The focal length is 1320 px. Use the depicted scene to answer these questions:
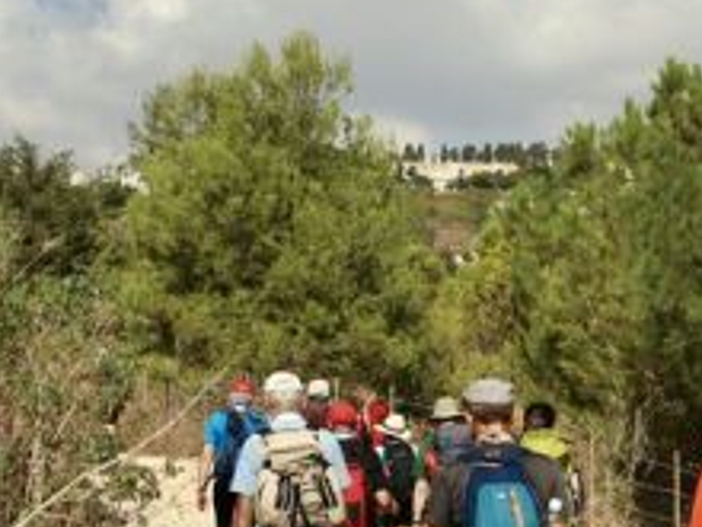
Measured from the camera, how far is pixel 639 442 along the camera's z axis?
14290 millimetres

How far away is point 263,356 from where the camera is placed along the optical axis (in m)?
23.4

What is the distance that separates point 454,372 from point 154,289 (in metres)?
6.06

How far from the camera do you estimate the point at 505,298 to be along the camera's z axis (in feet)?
82.3

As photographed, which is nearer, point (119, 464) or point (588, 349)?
point (119, 464)

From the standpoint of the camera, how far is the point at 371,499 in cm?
868

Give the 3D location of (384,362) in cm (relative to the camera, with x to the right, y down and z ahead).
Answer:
(62, 179, 2379)

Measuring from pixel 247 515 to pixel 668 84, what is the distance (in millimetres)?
13291

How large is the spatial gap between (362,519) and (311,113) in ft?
55.4

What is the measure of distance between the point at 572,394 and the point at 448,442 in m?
10.4

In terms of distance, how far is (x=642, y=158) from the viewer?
1642 cm

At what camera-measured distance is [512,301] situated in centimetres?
2365

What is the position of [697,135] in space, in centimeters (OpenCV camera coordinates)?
(447, -165, 1688)

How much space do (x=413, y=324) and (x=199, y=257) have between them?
4.12 meters

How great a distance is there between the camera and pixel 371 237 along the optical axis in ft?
78.3

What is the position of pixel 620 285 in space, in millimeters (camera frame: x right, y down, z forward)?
(2981, 248, 14435)

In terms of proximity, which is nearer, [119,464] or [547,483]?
[547,483]

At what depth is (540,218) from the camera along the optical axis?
877 inches

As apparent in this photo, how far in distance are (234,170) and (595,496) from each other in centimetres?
1183

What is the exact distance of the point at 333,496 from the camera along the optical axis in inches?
252

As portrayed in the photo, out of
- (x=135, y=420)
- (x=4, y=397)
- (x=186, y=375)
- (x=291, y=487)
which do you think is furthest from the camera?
(x=186, y=375)

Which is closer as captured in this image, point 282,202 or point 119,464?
point 119,464

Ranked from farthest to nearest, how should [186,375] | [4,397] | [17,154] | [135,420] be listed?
[17,154] → [186,375] → [135,420] → [4,397]
